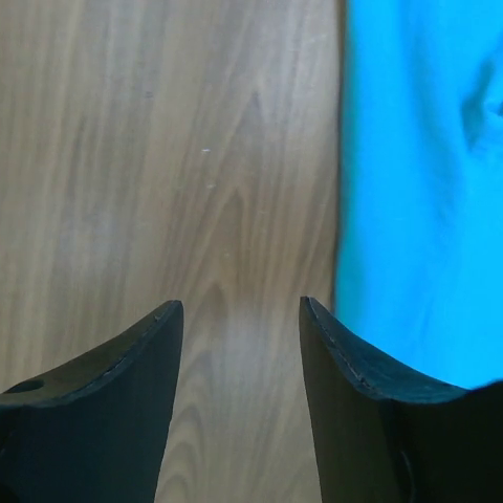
From the fingertips, how far forward (along the gripper axis) is the cloth at (463, 264) in m?
Projected onto the approach axis, the distance from the fingertips to the cloth at (463, 264) comes to 0.044 m.

The cloth at (463, 264) is on the left or the right of the end effector?
Measured against the claw, the cloth at (463, 264) lies right.

